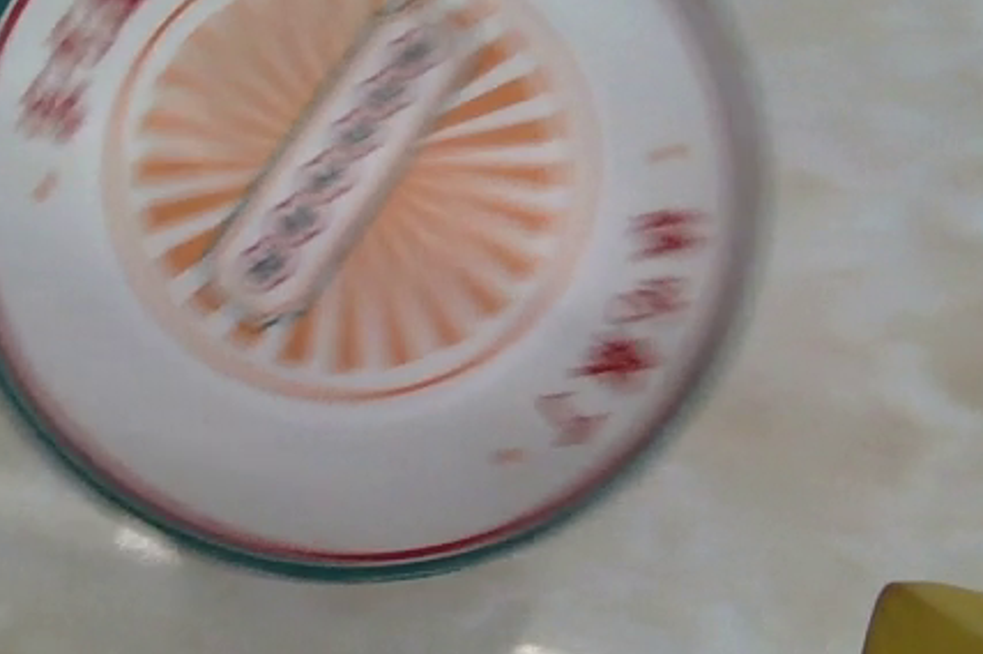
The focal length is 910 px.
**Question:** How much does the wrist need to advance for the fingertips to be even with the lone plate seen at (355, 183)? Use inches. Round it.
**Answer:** about 7 inches

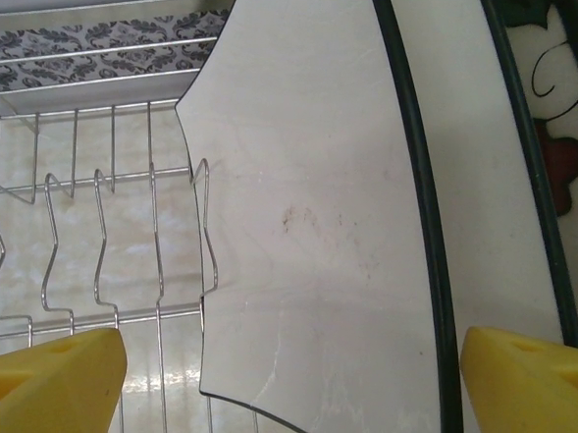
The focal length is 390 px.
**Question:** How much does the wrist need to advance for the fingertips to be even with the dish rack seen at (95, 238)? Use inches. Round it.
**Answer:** about 8 inches

